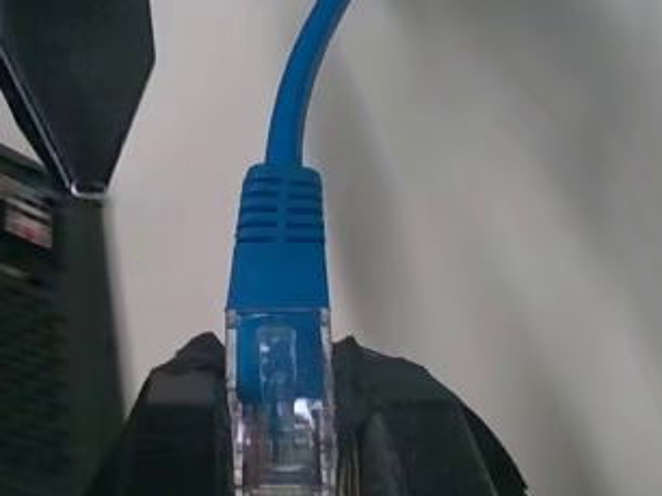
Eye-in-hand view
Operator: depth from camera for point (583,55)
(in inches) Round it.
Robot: 8in.
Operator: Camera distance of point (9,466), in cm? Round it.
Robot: 24cm.
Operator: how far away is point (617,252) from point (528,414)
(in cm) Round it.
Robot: 4cm.
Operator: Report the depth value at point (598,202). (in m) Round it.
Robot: 0.19m.
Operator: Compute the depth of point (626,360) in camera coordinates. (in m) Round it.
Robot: 0.17m.
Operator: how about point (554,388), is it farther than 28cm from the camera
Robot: No.
